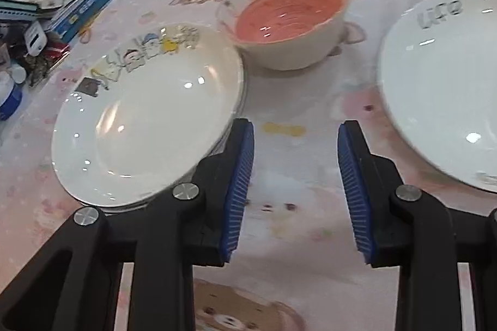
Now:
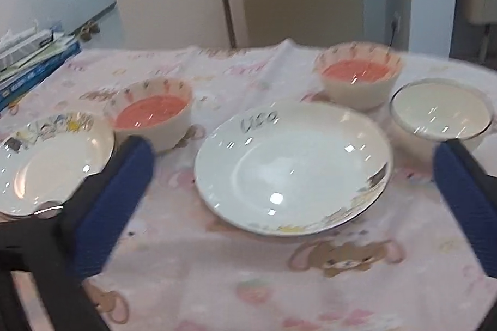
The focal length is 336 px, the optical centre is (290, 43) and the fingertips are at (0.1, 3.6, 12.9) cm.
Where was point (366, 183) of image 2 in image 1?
out of view
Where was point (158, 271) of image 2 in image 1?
[345, 264]
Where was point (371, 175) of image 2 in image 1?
out of view
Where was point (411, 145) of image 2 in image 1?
out of view
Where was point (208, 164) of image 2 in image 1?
[397, 80]
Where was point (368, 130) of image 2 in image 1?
out of view
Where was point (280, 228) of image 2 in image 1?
out of view
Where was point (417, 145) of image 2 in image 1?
out of view
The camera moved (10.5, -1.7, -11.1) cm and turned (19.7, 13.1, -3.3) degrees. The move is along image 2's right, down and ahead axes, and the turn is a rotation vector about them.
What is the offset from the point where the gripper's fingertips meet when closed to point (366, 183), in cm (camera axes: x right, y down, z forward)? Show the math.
Match in image 1: out of view, so can't triangulate
Depth by eye ≈ 30.7 cm
Right of the camera ≈ 7.6 cm
Down from the camera ≈ 13.9 cm
Offset = (right, down, depth) - fingertips = (7.6, 13.9, 30.7) - (0.1, 3.6, 12.9) = (7.5, 10.3, 17.8) cm
Would closing now pinch that exact spot? no
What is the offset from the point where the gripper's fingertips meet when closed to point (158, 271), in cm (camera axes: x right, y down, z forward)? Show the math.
Match in image 1: (345, 264)
Lens distortion: too large to triangulate
Depth by eye ≈ 22.0 cm
Right of the camera ≈ -11.2 cm
Down from the camera ≈ 19.4 cm
Offset = (right, down, depth) - fingertips = (-11.2, 19.4, 22.0) - (0.1, 3.6, 12.9) = (-11.3, 15.8, 9.1) cm
Would closing now pinch that exact spot? no
